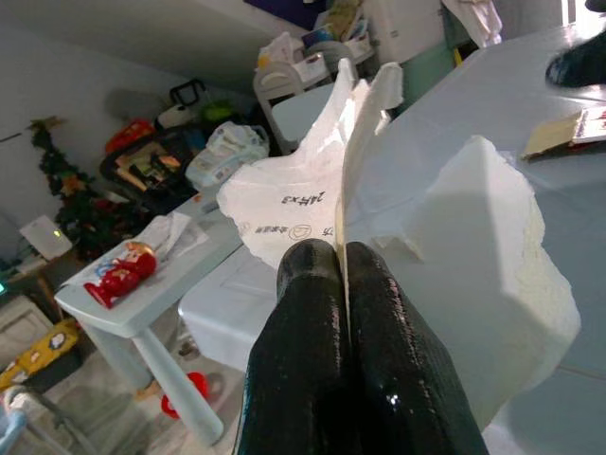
(1) I need to know which of the crumpled white wrapper at (x=303, y=199) and pixel (x=479, y=301) is farther from the camera.
Solution: The crumpled white wrapper at (x=303, y=199).
(2) What depth does the camera see pixel (x=29, y=421) at?
Solution: 1034mm.
(3) Looking at this photo, what's the depth of pixel (x=144, y=308)?
Solution: 933mm.
(4) I'd like to know which is nearer the camera: pixel (x=167, y=295) or pixel (x=500, y=360).
Solution: Pixel (x=500, y=360).
(5) From the camera, how far is pixel (x=203, y=247)?
Solution: 1107mm.
